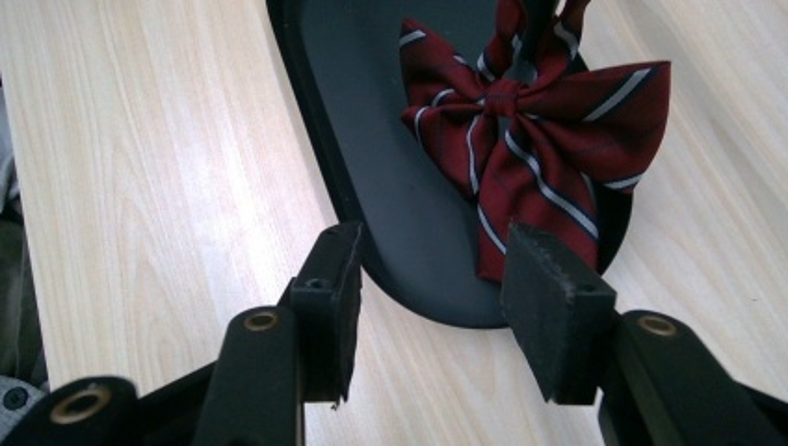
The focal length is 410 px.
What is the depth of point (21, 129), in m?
0.277
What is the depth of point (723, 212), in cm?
22.8
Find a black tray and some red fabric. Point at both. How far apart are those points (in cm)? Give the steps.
Black tray: pixel (337, 34), depth ≈ 27.1 cm
Red fabric: pixel (586, 116), depth ≈ 15.6 cm
Difference in the image plane ≈ 14.1 cm
Depth difference = 27.1 - 15.6 = 11.5 cm
Total distance = √(difference in the image plane² + depth difference²) = √(14.1² + 11.5²) = 18.2 cm
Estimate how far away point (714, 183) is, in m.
0.232
